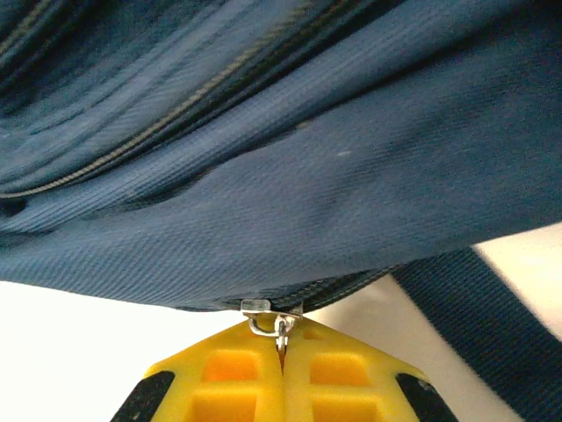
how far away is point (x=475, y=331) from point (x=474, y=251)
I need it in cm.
In the real scene, point (x=474, y=251) and point (x=475, y=331) are separated by 2.4cm, point to point.
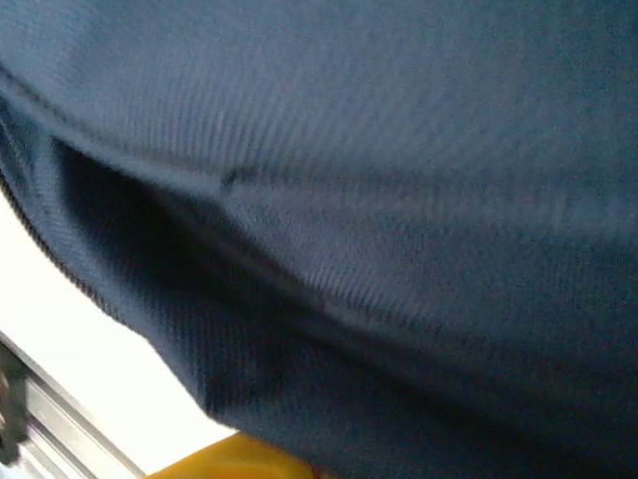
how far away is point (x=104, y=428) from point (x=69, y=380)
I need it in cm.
In the real scene, point (x=69, y=380) and point (x=104, y=428) are separated by 2.7cm, point to point.
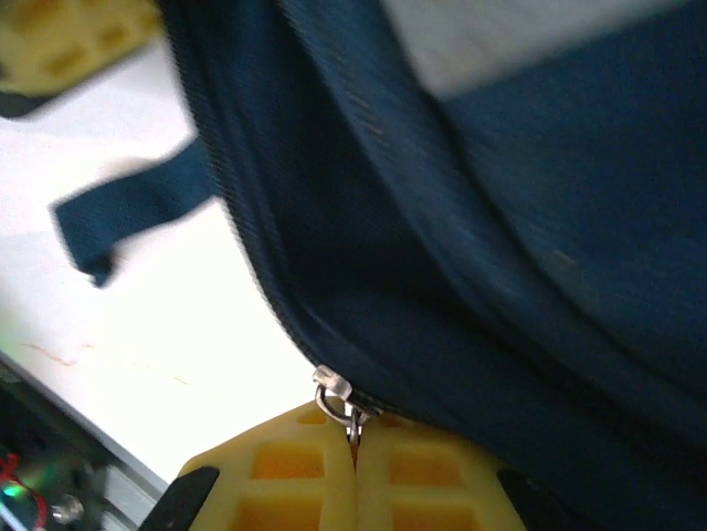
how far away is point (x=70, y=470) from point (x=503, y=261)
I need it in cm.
In the real scene, point (x=503, y=261) and point (x=70, y=470) are separated by 25.0cm, point to point.
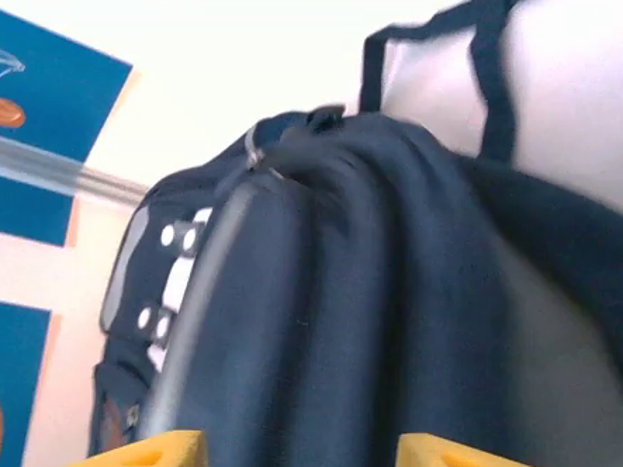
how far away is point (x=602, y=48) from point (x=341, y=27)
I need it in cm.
In the real scene, point (x=341, y=27) and point (x=602, y=48) are separated by 29.9cm, point to point.
